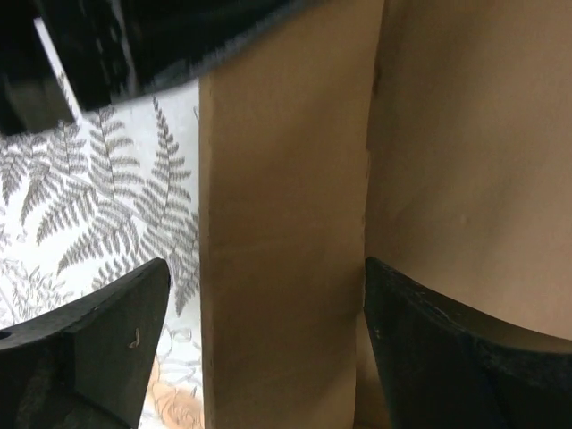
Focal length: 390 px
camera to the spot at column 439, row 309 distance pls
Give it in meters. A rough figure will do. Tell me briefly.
0.09 metres, roughly.
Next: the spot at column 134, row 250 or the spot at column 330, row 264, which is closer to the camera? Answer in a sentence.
That's the spot at column 330, row 264.
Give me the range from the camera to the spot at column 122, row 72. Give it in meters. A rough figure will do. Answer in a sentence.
The depth is 0.06 metres.
